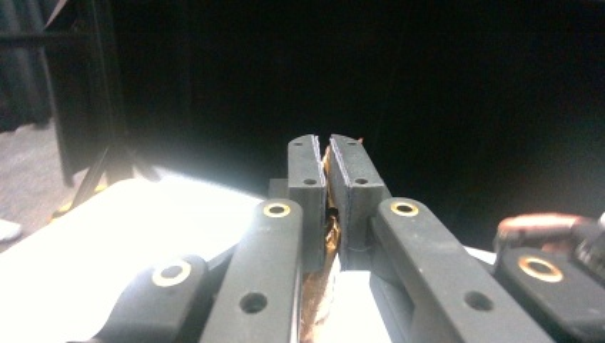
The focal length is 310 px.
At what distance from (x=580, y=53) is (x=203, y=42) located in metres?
1.179

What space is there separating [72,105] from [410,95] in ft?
3.986

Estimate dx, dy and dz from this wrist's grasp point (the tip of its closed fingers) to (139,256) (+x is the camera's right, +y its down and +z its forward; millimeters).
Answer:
(-183, 88, 215)

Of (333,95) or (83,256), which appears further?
(333,95)

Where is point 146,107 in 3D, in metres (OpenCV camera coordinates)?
(-0.650, -0.265, 1.281)

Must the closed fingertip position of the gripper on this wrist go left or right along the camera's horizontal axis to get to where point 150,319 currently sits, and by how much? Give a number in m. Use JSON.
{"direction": "left", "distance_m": 0.033}

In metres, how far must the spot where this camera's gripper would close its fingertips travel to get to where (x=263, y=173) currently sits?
1.157

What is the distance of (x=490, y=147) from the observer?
40.09 inches

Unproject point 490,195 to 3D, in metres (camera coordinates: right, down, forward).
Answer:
(0.657, 0.081, 1.079)

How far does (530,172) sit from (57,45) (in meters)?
1.594

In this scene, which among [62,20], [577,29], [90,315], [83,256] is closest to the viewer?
[90,315]

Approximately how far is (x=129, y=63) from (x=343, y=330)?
4.335 feet

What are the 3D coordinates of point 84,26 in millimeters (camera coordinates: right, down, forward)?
(-728, -485, 1026)

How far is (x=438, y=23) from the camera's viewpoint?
92.5 cm

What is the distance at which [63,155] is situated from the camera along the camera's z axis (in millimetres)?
1198

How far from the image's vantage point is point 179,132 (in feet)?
4.227

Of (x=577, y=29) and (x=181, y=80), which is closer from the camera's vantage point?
(x=577, y=29)

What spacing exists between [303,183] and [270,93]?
108.6 centimetres

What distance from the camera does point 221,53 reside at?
1.117m

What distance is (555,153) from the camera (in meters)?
0.981

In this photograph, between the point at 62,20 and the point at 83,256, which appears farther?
the point at 62,20

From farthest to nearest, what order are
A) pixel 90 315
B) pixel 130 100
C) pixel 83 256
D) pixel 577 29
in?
pixel 130 100
pixel 577 29
pixel 83 256
pixel 90 315

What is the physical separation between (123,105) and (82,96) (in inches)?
5.58

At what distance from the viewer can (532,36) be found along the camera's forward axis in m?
0.881

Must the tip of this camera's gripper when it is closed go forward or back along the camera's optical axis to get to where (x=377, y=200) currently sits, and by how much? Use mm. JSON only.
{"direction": "back", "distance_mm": 28}

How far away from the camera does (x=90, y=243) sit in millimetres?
336

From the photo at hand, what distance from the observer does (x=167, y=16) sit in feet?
3.663
